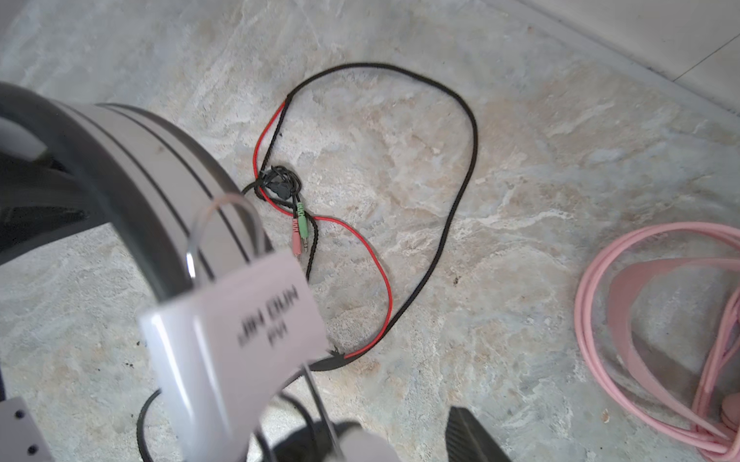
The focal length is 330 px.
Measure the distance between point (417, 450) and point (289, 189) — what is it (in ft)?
0.877

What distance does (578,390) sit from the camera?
1.064ft

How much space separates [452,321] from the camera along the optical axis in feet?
1.084

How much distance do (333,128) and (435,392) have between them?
273 millimetres

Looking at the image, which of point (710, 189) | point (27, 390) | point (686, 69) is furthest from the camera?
point (686, 69)

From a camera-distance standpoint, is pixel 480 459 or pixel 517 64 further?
pixel 517 64

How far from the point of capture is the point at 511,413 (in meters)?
0.319

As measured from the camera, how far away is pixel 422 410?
1.038 ft

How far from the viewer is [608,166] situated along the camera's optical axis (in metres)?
0.360

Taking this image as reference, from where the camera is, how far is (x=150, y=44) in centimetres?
37.0

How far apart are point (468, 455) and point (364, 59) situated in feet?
1.229

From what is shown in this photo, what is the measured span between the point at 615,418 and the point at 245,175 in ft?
1.403

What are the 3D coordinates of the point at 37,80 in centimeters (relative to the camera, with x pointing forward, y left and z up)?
(36.0, 38.9, 16.5)

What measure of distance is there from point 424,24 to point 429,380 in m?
0.359

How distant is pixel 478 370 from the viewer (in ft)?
1.063

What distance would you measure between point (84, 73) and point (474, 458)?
1.669 feet

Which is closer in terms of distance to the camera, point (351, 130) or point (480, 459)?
point (480, 459)

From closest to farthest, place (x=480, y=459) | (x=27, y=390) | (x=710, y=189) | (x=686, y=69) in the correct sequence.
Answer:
(x=480, y=459)
(x=27, y=390)
(x=710, y=189)
(x=686, y=69)

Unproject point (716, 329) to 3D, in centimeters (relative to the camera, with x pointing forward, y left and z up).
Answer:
(33.7, -32.7, -8.8)

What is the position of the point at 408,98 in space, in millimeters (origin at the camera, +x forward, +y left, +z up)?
(367, -39, 134)

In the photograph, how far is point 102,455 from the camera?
300 millimetres

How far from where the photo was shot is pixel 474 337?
329 mm

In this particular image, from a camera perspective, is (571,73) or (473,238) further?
(571,73)
